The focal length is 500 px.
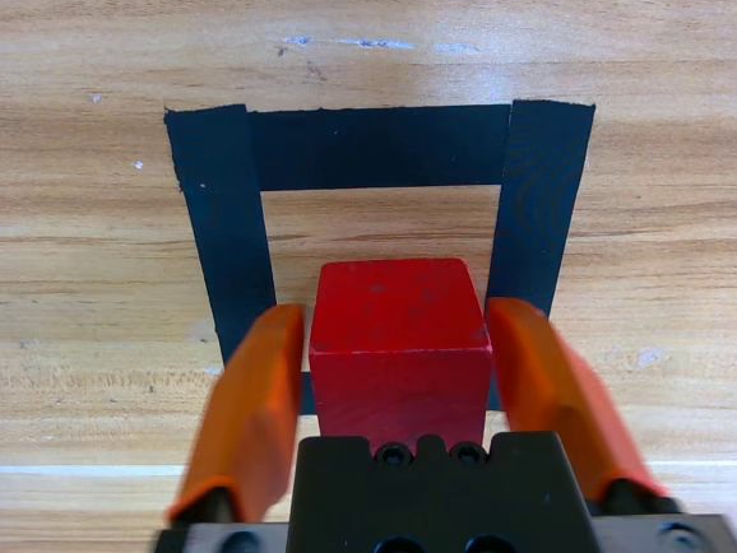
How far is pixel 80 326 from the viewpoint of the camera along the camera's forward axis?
0.153m

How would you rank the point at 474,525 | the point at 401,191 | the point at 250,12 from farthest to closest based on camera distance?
the point at 401,191 > the point at 250,12 > the point at 474,525

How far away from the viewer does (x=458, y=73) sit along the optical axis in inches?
4.55

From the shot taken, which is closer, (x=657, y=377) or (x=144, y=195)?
(x=144, y=195)

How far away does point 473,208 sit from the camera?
133 millimetres

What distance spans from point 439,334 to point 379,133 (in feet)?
0.167

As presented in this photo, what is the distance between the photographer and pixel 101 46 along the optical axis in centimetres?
11.3

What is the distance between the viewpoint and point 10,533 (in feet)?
0.693

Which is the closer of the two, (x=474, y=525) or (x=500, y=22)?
(x=474, y=525)

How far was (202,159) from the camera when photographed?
0.415 feet

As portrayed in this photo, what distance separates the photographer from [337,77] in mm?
116

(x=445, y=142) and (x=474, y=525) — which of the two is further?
(x=445, y=142)

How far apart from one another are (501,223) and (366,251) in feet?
0.122

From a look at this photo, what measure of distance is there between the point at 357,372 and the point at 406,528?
0.162 ft

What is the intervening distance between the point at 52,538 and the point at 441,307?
21.1 cm

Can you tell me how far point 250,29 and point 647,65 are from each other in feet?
0.294

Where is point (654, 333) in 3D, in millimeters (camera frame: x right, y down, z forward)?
(89, 18, 154)

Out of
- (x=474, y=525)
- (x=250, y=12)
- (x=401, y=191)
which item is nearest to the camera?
(x=474, y=525)

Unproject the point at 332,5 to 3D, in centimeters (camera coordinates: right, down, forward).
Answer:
(-0.8, -5.8, 10.9)

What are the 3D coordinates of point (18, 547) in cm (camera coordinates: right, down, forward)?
(-15.6, 12.1, 21.7)

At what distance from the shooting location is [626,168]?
12.7 cm

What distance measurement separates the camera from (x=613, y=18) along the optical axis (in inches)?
4.32

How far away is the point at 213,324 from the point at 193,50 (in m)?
0.077
